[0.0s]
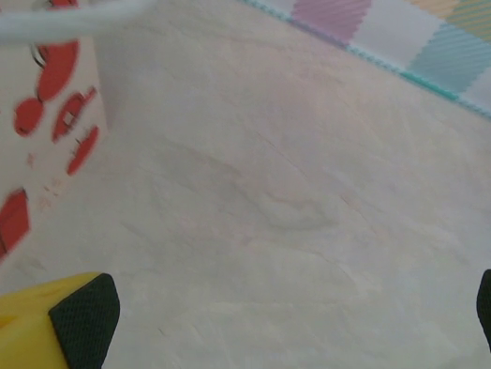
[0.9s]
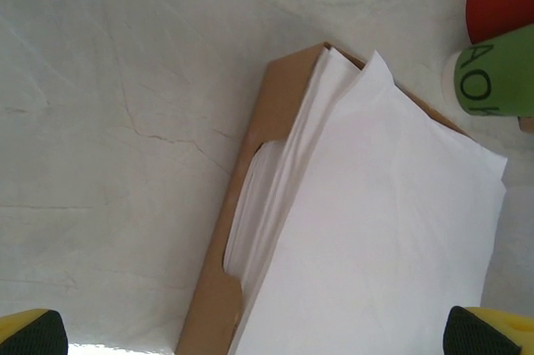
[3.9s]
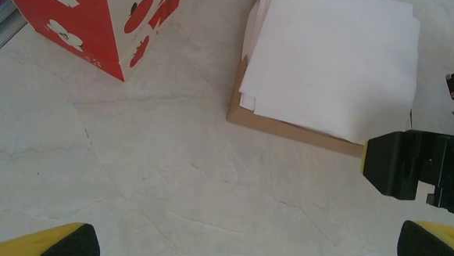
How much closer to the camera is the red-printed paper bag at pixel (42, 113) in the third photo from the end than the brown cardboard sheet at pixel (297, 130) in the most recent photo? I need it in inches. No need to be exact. 6 inches
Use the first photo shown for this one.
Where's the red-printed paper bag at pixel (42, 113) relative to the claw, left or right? Left
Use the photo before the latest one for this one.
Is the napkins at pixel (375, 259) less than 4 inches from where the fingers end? No
